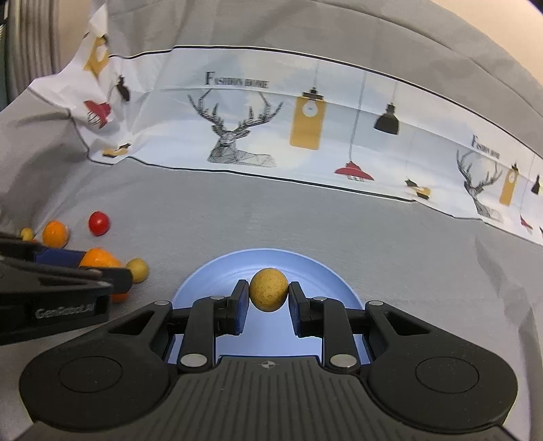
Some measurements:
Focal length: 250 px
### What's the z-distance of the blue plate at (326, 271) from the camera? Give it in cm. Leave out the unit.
27.9

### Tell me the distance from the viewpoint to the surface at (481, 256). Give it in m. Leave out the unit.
0.348

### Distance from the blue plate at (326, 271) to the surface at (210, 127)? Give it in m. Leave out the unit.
0.390

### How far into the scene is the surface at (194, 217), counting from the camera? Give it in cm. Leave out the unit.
34.1

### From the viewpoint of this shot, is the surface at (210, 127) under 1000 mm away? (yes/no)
Yes

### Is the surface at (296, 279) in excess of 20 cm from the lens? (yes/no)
Yes

